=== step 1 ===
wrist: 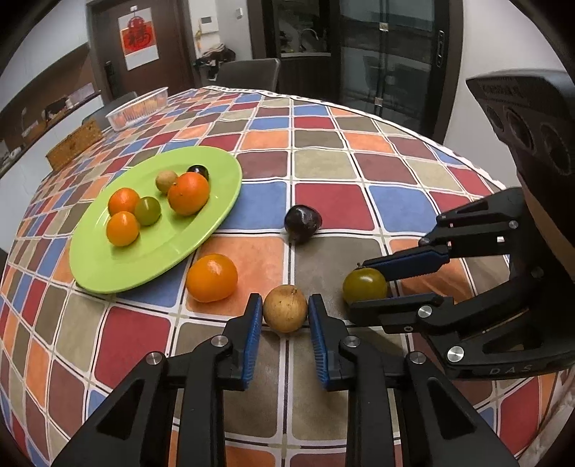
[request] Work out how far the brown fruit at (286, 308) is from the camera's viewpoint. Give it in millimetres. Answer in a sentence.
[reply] The z-distance from the camera to the brown fruit at (286, 308) is 112 mm.
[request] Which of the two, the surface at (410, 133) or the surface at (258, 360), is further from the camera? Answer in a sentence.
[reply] Of the surface at (410, 133) and the surface at (258, 360), the one with the larger depth is the surface at (410, 133).
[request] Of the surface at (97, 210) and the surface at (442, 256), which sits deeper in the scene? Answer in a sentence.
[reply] For the surface at (97, 210) versus the surface at (442, 256), the deeper object is the surface at (97, 210).
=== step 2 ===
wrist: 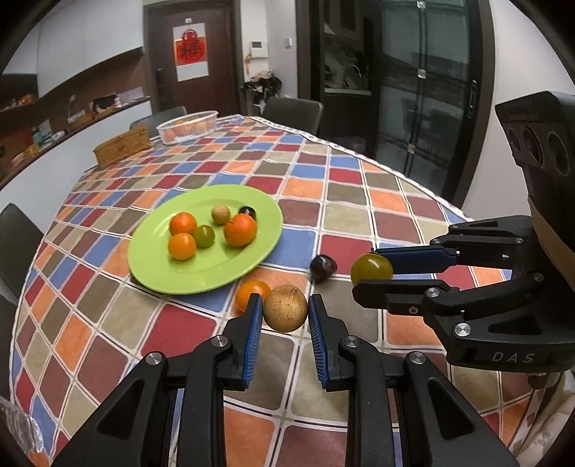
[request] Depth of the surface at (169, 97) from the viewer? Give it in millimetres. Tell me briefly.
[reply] The depth at the surface at (169, 97) is 1661 mm.
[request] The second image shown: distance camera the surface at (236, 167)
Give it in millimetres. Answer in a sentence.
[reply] The surface at (236, 167) has a depth from the camera of 469 mm.
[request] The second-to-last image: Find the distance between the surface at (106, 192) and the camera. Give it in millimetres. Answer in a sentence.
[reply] Relative to the camera, the surface at (106, 192) sits at a depth of 222 mm.
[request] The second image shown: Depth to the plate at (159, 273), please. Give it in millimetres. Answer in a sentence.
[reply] From the lens, the plate at (159, 273) is about 227 mm away.
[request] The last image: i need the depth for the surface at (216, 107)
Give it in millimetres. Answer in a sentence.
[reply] The surface at (216, 107) has a depth from the camera of 2004 mm.
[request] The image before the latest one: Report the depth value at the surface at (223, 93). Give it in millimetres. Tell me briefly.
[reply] The depth at the surface at (223, 93) is 606 mm.
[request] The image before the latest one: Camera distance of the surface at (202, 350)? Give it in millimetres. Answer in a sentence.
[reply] The z-distance from the camera to the surface at (202, 350) is 72 mm.
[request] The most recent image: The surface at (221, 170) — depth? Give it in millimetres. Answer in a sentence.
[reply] Seen from the camera, the surface at (221, 170) lies at a depth of 457 mm.
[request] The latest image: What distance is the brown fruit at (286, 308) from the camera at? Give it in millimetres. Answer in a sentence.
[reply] The brown fruit at (286, 308) lies at roughly 112 mm from the camera.
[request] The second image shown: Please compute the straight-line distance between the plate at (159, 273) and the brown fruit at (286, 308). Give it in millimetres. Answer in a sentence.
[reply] The real-world distance between the plate at (159, 273) and the brown fruit at (286, 308) is approximately 188 mm.
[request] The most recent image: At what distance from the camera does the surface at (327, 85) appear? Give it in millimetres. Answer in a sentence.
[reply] The camera is separated from the surface at (327, 85) by 2024 mm.
